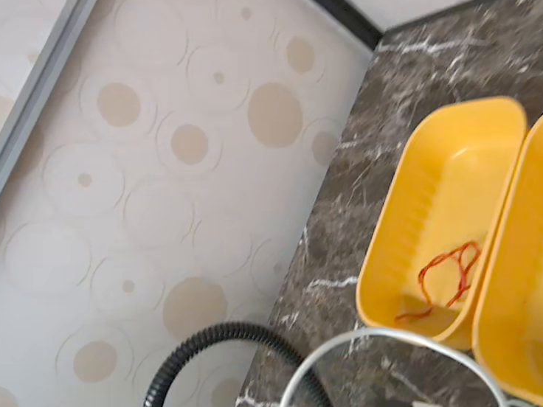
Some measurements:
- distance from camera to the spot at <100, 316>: 77.1 cm
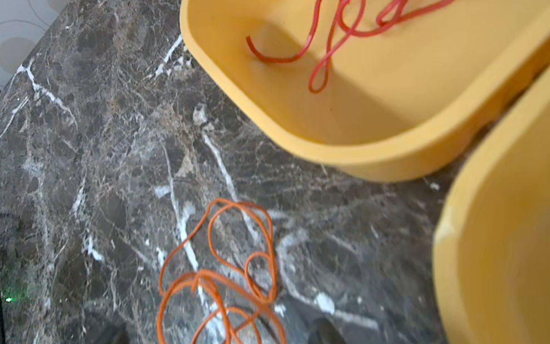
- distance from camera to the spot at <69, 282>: 27.0 cm
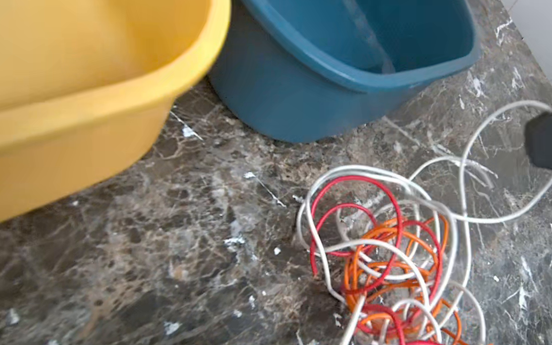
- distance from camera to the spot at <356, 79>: 12.1 cm
